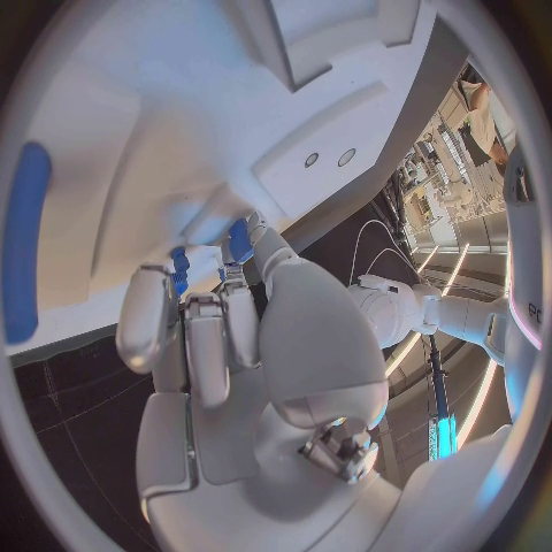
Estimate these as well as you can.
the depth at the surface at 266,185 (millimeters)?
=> 110 mm
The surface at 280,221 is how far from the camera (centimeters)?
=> 20.2 cm
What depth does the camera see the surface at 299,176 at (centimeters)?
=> 12.2 cm
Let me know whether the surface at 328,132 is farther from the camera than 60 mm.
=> yes
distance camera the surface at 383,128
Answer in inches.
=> 4.2 in
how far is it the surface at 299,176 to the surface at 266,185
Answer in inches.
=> 1.3 in
